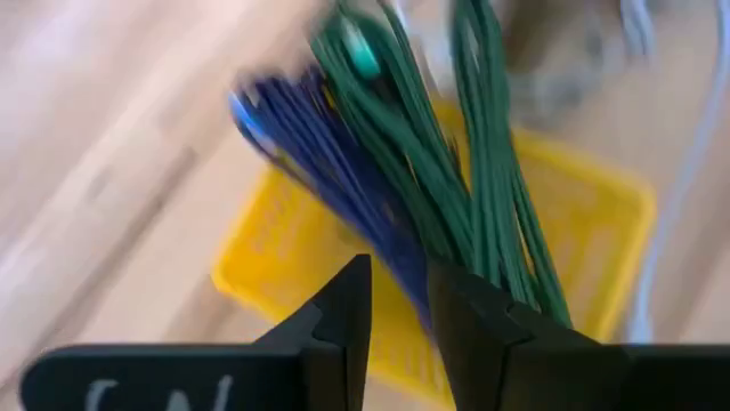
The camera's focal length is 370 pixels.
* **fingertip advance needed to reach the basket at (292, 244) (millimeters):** 70
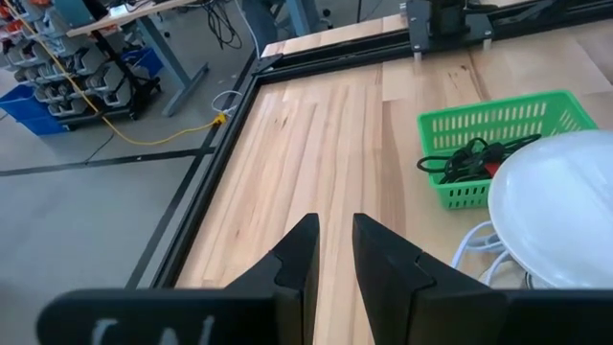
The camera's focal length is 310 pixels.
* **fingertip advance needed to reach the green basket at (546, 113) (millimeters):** 245
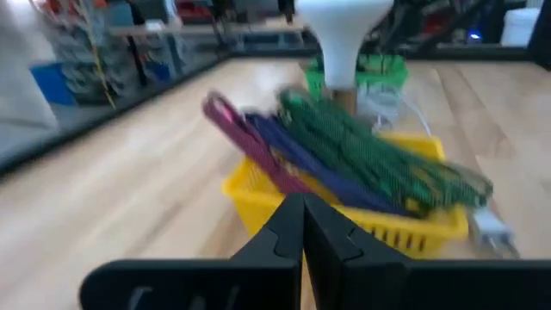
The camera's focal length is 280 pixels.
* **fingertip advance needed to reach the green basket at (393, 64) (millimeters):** 388
